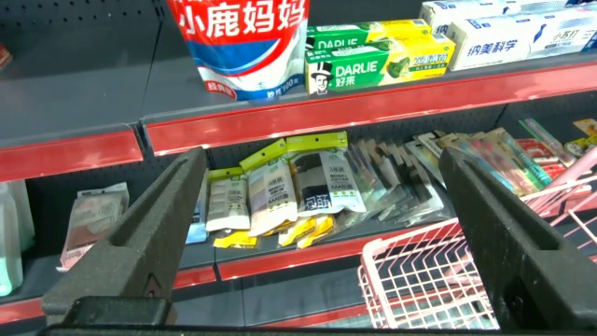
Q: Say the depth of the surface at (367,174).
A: It's about 70.9 centimetres away.
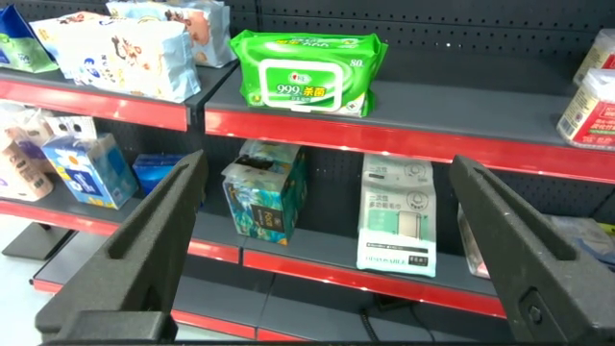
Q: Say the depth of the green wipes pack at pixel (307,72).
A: It's about 41.7 centimetres away.
